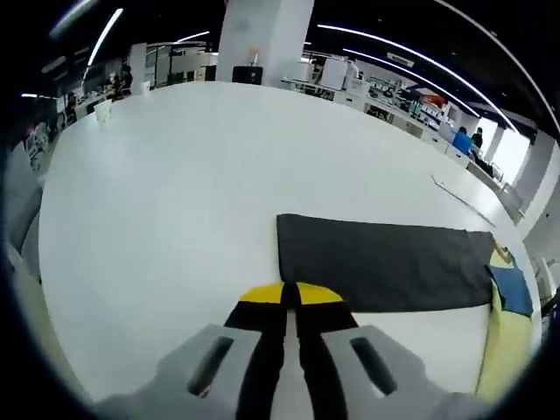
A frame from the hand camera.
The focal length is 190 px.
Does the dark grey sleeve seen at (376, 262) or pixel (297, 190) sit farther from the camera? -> pixel (297, 190)
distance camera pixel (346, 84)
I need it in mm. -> 1791 millimetres
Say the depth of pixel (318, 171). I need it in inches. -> 10.8 inches
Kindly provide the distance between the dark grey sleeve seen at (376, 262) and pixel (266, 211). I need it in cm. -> 12.5 centimetres
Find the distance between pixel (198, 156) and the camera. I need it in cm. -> 25.7 centimetres
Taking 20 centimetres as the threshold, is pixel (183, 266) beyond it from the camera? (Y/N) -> N
